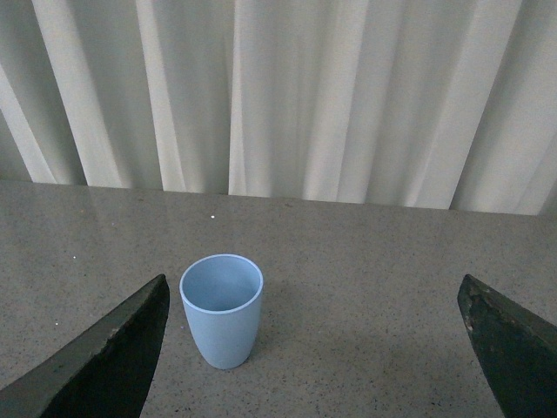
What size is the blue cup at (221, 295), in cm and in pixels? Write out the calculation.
Real size ≈ 11.7 cm
Edge pixels: (221, 254), (221, 368)
Size in pixels = 368 − 254 = 114 px
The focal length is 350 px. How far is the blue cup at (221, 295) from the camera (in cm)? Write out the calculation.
Depth = focal length × real size / size in pixels = 350 × 11.7 / 114 = 35.9 cm
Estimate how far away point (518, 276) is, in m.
0.504
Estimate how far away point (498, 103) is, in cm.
56.7
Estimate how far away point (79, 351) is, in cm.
6.8
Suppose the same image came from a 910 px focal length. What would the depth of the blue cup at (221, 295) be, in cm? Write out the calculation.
Depth = focal length × real size / size in pixels = 910 × 11.7 / 114 = 93.4 cm
